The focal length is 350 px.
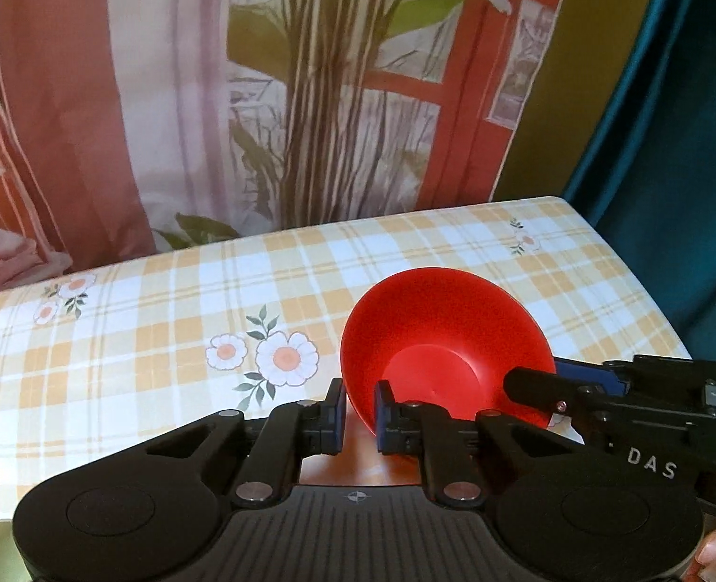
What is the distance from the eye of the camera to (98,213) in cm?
26.9

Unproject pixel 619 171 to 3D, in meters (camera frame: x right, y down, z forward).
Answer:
(0.405, -0.187, 0.407)

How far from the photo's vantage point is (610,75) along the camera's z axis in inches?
13.21

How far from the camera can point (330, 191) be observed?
0.340 meters

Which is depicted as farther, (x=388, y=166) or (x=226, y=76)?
(x=388, y=166)

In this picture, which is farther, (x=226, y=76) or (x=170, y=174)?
(x=170, y=174)

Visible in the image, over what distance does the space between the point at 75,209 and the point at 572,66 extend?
0.570 metres

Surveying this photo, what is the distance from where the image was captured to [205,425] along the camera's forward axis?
80 mm

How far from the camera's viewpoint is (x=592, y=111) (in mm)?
392

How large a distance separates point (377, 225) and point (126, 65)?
0.260m

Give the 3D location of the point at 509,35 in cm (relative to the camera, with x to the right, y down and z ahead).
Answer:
(14.1, -23.7, 23.7)

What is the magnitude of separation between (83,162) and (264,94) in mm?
175

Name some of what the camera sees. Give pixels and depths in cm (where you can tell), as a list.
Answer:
- table (176, 315): 21.8 cm
- red bowl (441, 343): 21.0 cm
- dark teal curtain (672, 173)
- printed backdrop (271, 102): 25.1 cm

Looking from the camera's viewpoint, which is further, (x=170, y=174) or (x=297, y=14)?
(x=170, y=174)

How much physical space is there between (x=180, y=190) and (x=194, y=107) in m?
0.085

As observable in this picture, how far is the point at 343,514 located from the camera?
5.2 centimetres

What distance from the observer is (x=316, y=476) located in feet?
0.547

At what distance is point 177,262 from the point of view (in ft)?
0.831
